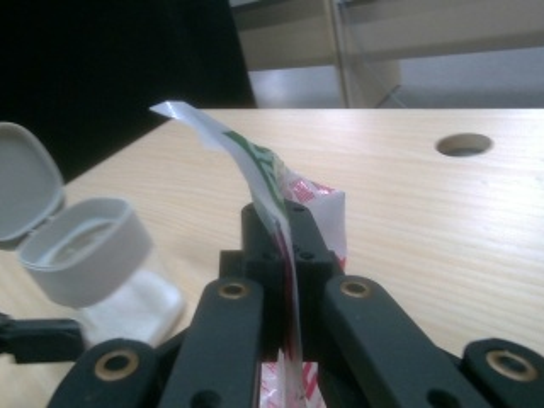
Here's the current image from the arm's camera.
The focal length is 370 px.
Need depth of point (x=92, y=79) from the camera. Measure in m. roughly 1.073m
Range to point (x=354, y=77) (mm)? roughly 1783mm
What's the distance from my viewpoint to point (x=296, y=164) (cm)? roughly 45.0cm
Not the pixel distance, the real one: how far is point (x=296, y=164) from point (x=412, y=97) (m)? roughly 1.740m
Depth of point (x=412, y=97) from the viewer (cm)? roughly 196.8cm
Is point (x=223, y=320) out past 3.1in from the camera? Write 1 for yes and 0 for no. 0
